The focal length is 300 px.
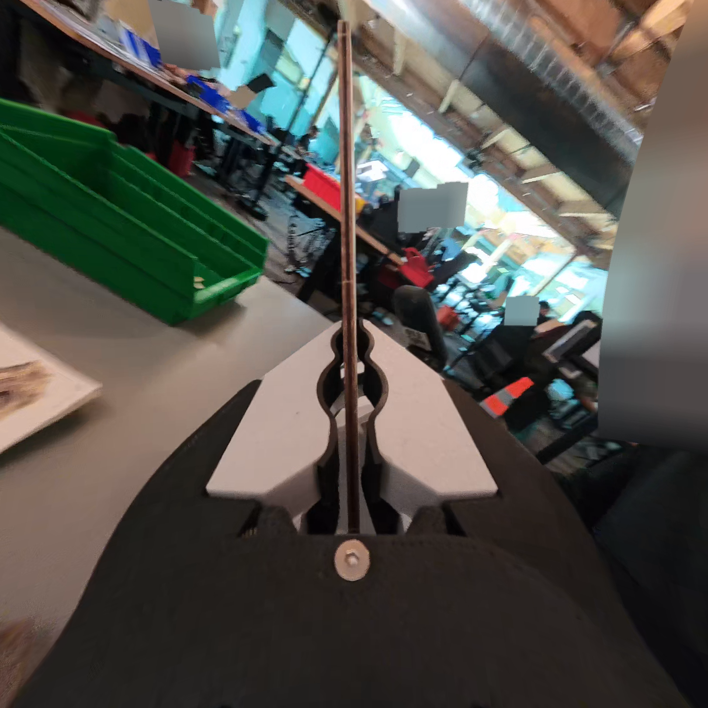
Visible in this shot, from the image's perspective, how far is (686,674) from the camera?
0.18m

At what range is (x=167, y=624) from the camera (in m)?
0.04

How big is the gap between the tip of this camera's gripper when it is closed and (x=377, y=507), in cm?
22.9

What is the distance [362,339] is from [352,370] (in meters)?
0.01

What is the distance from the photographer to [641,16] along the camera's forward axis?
258.0 cm

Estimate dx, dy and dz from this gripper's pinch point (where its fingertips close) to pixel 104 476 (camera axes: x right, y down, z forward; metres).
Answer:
(-0.179, 0.104, 0.062)

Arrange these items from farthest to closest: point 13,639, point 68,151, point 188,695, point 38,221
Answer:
point 68,151 → point 38,221 → point 13,639 → point 188,695

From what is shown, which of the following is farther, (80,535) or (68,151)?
(68,151)

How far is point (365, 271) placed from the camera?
2.10 m

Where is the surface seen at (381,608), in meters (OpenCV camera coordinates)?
(0.004, 0.038, 0.044)

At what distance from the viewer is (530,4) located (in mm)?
2585

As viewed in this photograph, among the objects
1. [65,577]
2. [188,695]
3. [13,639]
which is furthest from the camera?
[65,577]

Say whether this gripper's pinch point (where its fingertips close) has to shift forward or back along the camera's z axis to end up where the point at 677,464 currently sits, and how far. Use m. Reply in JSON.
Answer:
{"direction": "forward", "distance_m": 0.103}

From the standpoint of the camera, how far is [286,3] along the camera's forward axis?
4993 millimetres

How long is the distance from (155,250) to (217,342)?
126 mm

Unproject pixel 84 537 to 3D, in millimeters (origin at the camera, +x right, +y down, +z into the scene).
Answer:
(-168, 114, 185)

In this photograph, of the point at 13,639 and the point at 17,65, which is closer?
the point at 13,639

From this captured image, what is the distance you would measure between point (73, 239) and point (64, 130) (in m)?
0.20

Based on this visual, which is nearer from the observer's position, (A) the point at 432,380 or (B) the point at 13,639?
(A) the point at 432,380

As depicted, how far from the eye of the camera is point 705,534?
0.21 metres

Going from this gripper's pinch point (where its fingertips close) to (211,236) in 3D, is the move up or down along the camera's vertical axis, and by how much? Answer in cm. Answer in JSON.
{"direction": "up", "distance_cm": 18.2}

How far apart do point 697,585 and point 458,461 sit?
26.8 centimetres

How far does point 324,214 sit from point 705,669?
177.9 centimetres

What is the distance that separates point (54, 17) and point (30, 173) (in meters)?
1.96

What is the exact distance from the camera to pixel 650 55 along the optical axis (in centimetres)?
277.8

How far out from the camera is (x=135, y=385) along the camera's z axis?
0.919 ft

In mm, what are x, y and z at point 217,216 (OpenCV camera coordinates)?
(-223, -226, 486)
